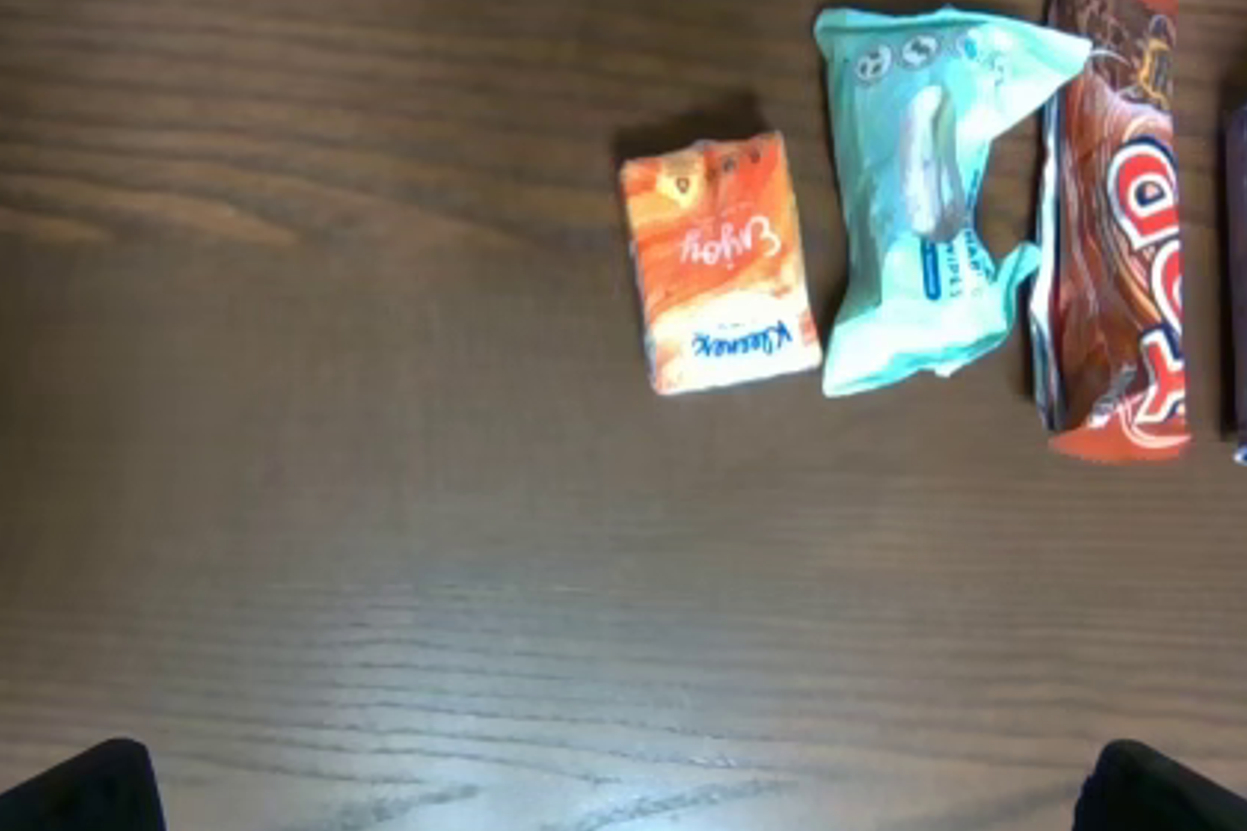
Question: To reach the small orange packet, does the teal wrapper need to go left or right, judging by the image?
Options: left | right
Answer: left

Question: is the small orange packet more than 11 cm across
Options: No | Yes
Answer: No

